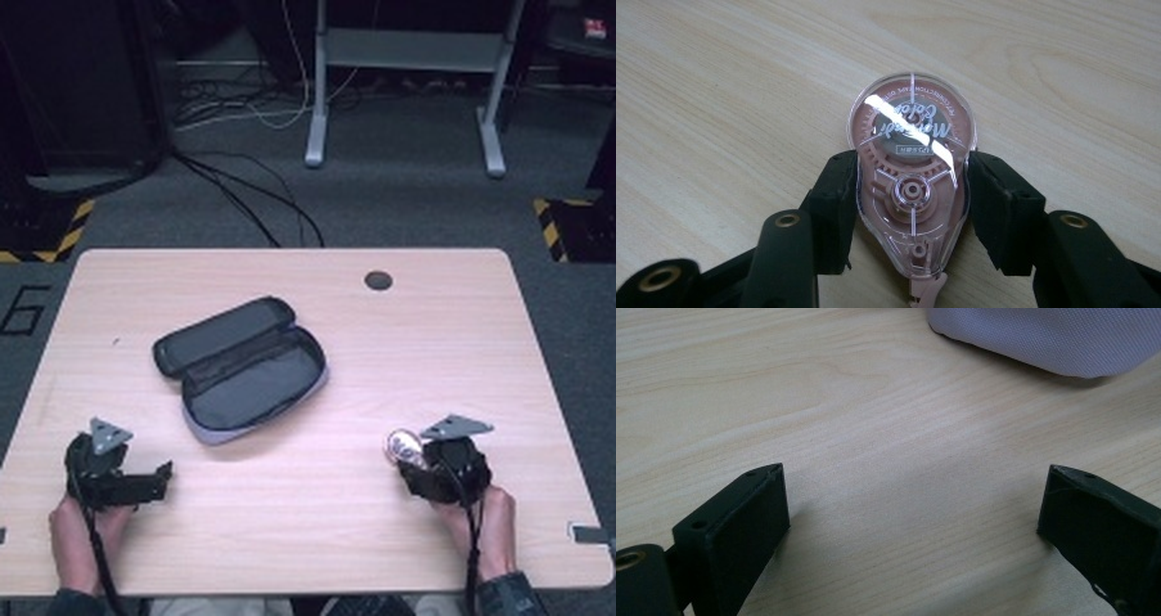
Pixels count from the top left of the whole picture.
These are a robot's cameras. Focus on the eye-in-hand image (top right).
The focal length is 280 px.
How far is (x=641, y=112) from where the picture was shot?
5.12 inches

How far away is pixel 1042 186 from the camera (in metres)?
0.12

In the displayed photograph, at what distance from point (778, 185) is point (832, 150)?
0.03 meters

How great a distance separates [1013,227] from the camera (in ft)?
0.22

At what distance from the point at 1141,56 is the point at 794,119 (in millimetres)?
176

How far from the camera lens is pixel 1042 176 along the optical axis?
0.12 m

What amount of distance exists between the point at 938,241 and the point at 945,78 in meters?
0.08

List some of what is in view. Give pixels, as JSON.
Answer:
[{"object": "clear pink correction-tape dispenser", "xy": [912, 176]}]

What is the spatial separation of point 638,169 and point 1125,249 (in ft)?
0.65

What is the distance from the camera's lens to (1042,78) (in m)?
0.14

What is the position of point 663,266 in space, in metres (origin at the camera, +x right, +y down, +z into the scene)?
(-0.043, 0.022, 0.053)

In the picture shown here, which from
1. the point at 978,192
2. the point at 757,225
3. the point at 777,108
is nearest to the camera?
the point at 978,192

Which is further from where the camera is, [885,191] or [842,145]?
[842,145]

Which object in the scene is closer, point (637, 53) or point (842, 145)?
point (842, 145)

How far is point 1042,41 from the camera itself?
0.482 feet

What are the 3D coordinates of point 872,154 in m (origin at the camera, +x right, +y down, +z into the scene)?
(-0.005, 0.000, 0.094)

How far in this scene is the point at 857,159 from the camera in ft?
0.31

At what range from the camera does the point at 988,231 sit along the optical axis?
78mm
